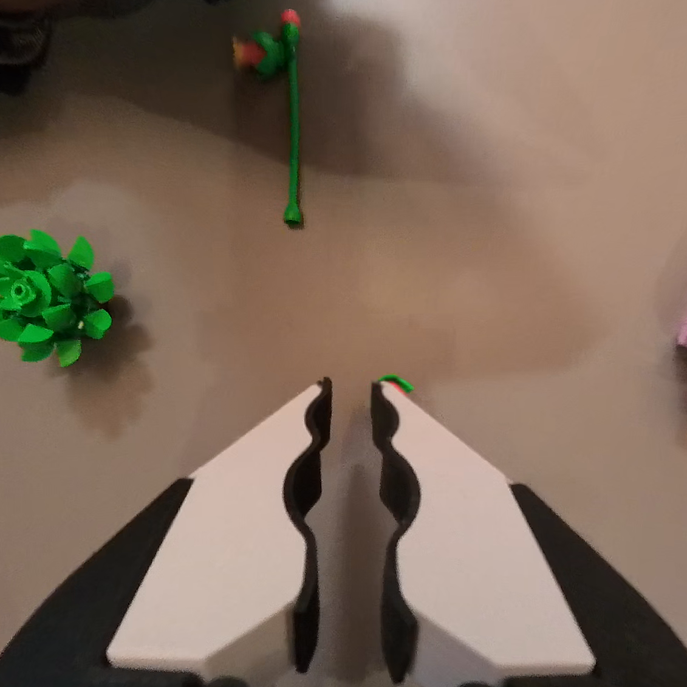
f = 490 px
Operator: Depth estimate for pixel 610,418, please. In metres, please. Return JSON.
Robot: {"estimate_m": 0.167}
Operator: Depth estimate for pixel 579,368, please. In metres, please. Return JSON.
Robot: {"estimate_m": 0.171}
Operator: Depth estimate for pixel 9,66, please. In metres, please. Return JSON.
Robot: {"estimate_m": 0.208}
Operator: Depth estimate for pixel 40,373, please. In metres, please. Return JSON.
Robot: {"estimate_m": 0.211}
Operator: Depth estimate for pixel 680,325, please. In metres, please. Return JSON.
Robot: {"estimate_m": 0.167}
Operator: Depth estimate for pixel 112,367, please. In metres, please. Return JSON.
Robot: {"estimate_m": 0.205}
